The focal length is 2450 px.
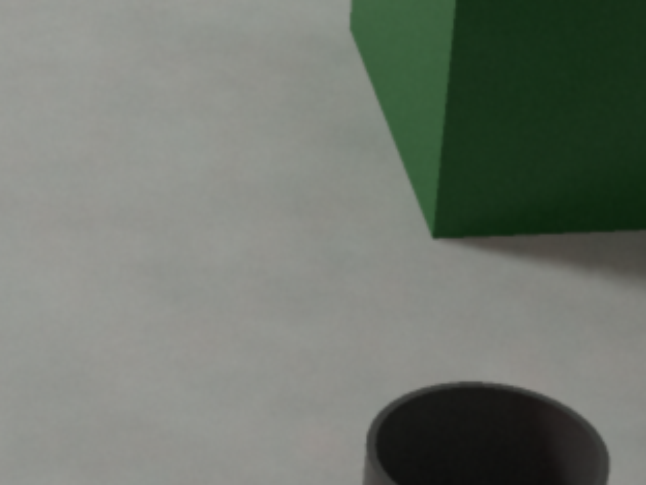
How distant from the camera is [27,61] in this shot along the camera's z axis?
117.2cm

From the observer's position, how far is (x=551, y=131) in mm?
1035

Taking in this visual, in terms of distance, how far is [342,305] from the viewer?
100.4 cm

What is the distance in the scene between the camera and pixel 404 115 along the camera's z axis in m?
1.099

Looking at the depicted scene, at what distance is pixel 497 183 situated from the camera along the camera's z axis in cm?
104.4

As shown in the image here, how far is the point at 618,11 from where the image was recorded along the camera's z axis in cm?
101.0

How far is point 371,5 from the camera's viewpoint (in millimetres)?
1163
